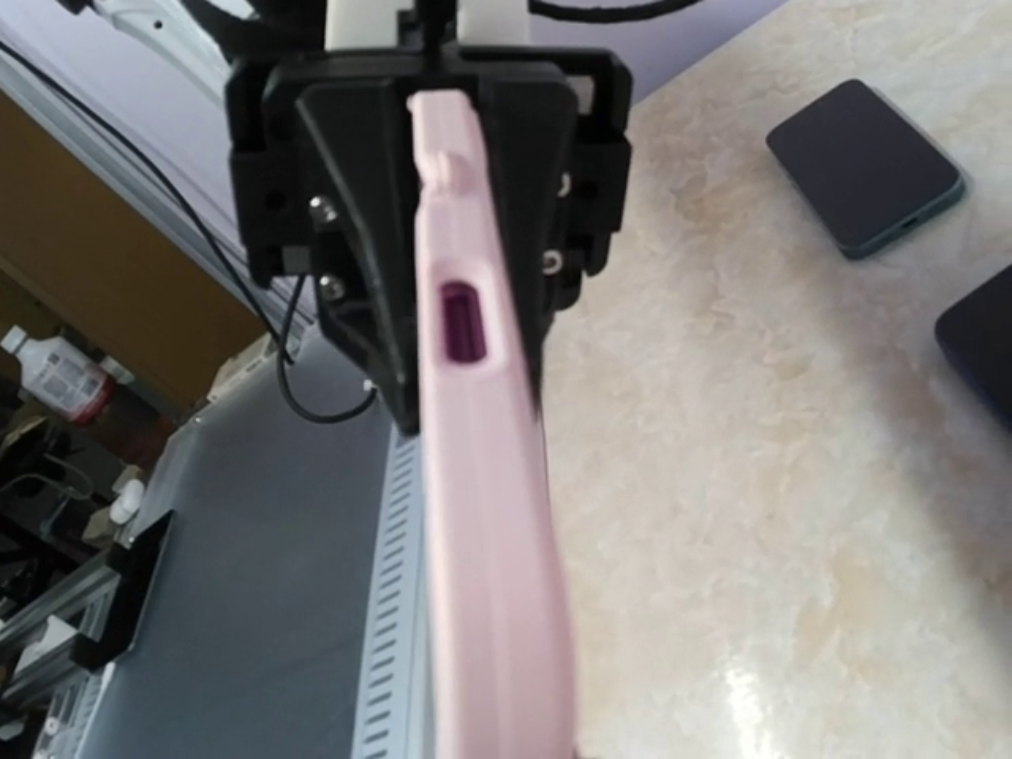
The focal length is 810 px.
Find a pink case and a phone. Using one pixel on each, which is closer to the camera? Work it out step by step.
Pink case: pixel (497, 589), depth ≈ 7.0 cm
Phone: pixel (873, 177), depth ≈ 39.4 cm
Depths: 7.0 < 39.4
Closer: pink case
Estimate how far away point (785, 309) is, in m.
0.394
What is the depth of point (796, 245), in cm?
41.8
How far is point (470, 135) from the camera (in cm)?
14.4
